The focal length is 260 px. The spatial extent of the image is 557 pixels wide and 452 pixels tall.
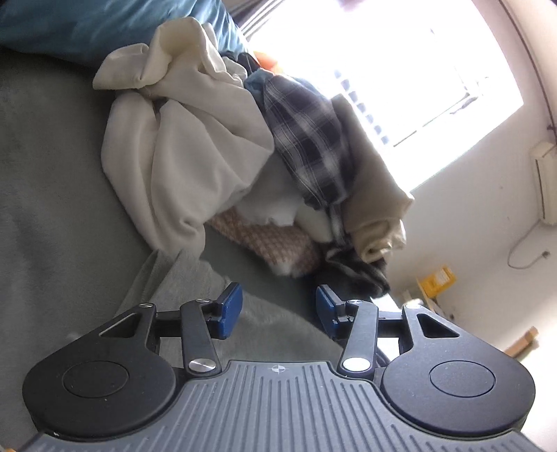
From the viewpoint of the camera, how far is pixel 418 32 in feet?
5.244

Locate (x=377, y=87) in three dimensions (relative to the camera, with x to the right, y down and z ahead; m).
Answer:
(0.878, -1.263, 1.975)

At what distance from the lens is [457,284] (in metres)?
1.886

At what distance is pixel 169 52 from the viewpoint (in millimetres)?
234

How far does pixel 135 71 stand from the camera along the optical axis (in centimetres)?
20.9

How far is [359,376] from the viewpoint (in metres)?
0.057

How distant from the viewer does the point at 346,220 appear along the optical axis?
0.359 m

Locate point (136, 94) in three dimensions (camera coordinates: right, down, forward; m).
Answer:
(-0.163, -0.153, 0.237)

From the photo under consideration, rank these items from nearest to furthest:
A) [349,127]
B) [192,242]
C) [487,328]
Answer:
[192,242], [349,127], [487,328]

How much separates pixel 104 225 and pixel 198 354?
0.171 meters

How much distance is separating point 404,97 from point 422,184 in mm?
993

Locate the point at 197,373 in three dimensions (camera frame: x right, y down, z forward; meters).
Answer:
(-0.021, 0.037, 0.057)

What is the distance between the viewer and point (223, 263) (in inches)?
11.53

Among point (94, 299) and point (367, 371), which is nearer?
point (367, 371)

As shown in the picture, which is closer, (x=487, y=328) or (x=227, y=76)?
(x=227, y=76)

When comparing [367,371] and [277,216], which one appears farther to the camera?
[277,216]

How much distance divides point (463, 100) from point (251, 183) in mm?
2514

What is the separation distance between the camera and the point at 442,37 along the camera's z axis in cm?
152.5

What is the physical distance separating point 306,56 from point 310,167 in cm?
212.5

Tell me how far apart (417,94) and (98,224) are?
2.580m

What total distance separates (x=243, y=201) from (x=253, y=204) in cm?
1.4

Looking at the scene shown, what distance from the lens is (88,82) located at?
0.223 m

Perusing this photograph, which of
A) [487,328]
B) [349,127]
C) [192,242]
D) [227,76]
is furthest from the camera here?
[487,328]
